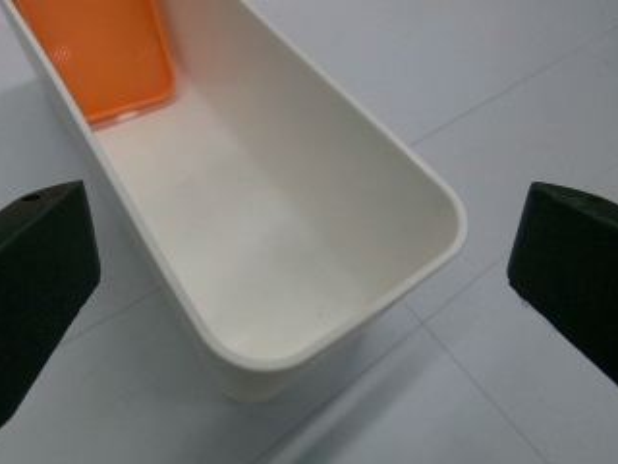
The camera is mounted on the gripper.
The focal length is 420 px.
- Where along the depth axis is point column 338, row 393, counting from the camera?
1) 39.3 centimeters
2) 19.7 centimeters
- 2)
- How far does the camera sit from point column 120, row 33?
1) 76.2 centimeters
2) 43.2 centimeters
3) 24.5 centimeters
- 3)
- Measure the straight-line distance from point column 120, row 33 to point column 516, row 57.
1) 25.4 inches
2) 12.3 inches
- 2)
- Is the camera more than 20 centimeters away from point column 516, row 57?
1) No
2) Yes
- 2)
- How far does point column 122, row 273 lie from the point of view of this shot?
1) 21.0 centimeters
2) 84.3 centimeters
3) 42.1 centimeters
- 1)
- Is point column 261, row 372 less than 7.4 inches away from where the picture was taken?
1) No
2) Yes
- 2)
